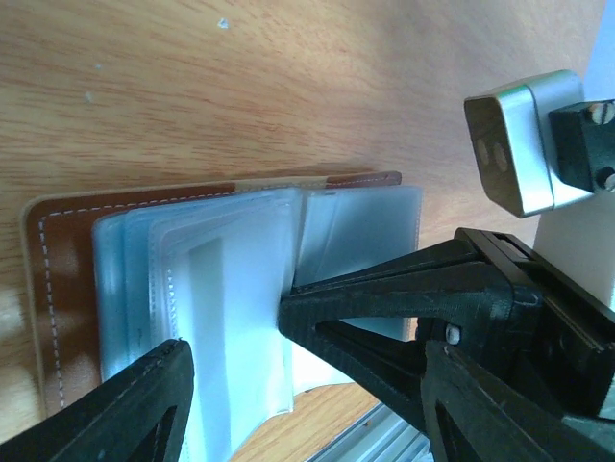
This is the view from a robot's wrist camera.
Of the point at [352, 408] and the point at [308, 201], the shallower in depth is the point at [308, 201].
From the point at [430, 23] to the point at [405, 115] it is 0.048 m.
Measured from the camera, the point at [405, 115] is 0.195 m away.
In this image, the depth of the point at [430, 23] is roughly 0.192 m.
Of the point at [71, 320] and the point at [446, 72], the lower depth value goes to the point at [71, 320].
